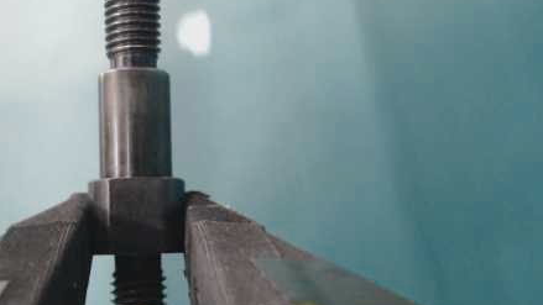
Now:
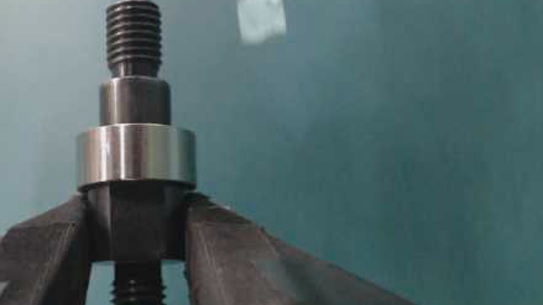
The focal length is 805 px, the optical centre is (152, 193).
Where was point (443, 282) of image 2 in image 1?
out of view
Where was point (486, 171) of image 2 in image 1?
out of view
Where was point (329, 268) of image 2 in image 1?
on the gripper
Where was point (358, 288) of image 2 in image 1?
on the gripper
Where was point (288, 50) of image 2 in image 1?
hidden
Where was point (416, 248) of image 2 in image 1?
out of view
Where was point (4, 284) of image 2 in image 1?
on the gripper
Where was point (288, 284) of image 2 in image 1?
on the gripper
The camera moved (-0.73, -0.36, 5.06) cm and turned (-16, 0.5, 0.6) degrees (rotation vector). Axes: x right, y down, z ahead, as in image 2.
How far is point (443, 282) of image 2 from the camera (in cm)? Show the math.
Same point in image 1: out of view, so can't triangulate
Estimated depth ≈ 18.3 cm
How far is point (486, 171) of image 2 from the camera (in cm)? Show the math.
Same point in image 1: out of view, so can't triangulate
Estimated depth ≈ 18.7 cm
